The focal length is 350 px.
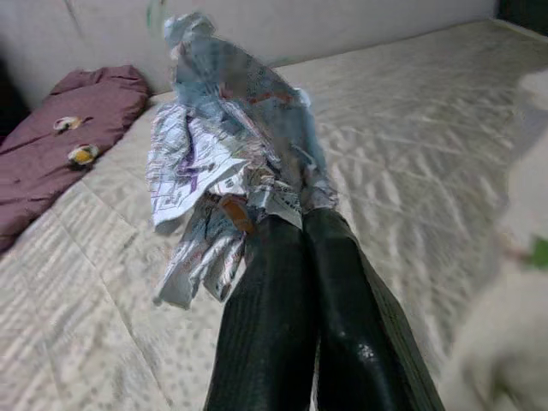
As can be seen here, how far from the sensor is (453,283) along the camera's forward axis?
39.7 centimetres

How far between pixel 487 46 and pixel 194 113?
106.0 centimetres

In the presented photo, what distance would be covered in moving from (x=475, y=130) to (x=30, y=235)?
0.904 meters

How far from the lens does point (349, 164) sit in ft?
2.100

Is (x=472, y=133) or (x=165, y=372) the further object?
(x=472, y=133)

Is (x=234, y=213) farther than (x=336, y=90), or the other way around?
(x=336, y=90)

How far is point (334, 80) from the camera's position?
3.242 feet

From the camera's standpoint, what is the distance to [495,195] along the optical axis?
49.3 cm

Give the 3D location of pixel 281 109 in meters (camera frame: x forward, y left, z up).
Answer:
(0.135, -0.003, 0.037)

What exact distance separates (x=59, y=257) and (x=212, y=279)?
655mm

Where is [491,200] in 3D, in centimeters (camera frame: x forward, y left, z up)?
(48.6, -30.6, 0.5)

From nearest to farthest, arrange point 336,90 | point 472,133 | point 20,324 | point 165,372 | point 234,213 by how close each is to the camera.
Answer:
point 234,213 → point 165,372 → point 20,324 → point 472,133 → point 336,90

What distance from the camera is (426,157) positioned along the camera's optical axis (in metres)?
0.603

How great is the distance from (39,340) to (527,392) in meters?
0.557

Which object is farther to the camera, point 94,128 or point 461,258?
point 94,128

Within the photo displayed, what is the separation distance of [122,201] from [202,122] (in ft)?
2.233

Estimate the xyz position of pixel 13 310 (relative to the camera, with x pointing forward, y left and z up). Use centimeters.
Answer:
(55.0, 40.8, -16.6)

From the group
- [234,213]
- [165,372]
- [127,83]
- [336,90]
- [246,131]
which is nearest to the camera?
[234,213]

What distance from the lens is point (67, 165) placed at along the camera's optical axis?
0.908 m

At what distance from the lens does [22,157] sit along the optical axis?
1.030m

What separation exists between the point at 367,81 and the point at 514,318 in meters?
0.804

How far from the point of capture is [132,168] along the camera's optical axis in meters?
0.859

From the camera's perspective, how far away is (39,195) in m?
0.816
